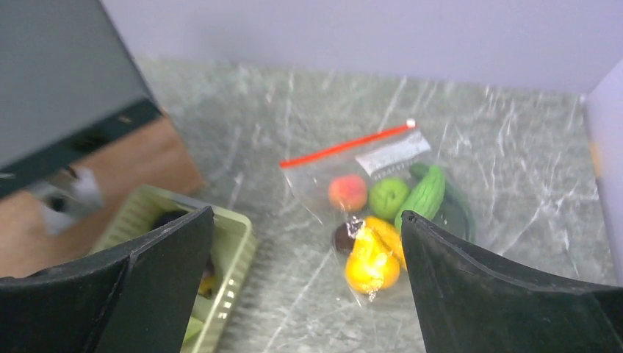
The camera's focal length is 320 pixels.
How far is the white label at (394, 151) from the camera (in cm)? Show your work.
True size ≈ 12.7 cm
Edges: (362, 166), (424, 139)
Size in pixels = sqrt((424 - 362)^2 + (166 - 139)^2) = 68 px
Depth = focal length * true size / size in pixels = 320 * 12.7 / 68 = 59.8 cm
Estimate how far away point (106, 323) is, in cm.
7.4
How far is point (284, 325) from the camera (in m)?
0.464
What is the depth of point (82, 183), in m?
0.596
